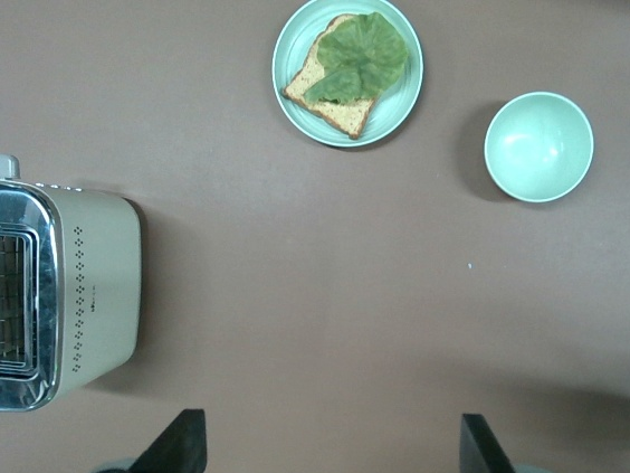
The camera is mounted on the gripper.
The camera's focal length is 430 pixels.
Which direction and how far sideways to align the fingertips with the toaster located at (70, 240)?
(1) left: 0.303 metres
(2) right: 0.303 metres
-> (1)
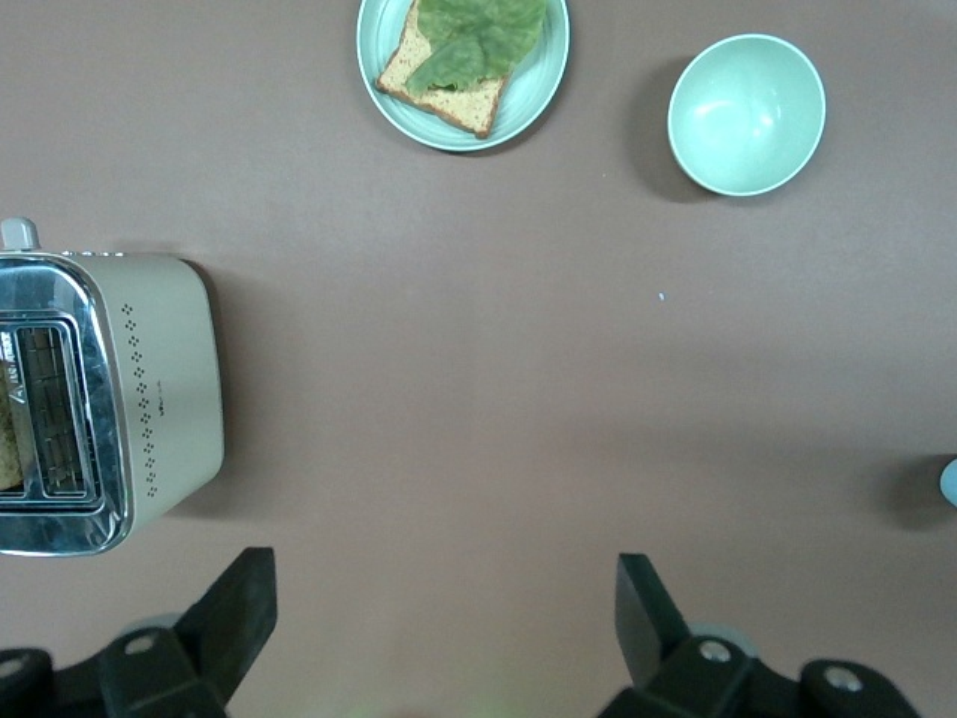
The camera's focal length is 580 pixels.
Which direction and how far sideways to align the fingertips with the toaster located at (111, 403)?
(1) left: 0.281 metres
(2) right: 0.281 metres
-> (1)
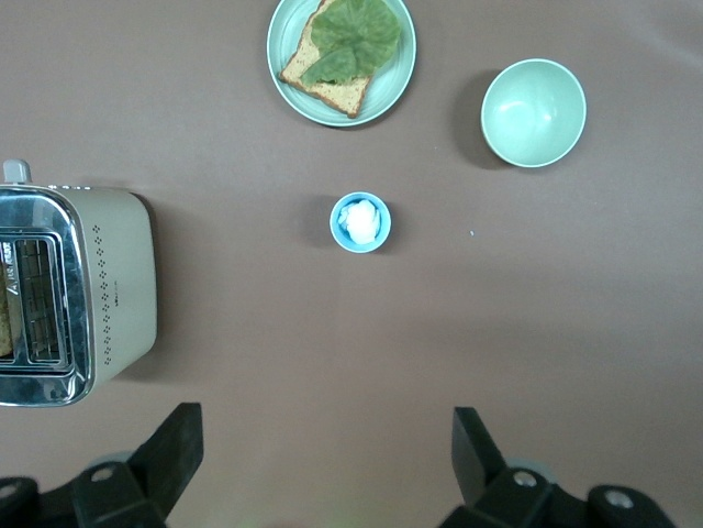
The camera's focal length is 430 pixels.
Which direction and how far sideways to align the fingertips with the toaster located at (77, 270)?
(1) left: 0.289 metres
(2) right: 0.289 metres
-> (1)
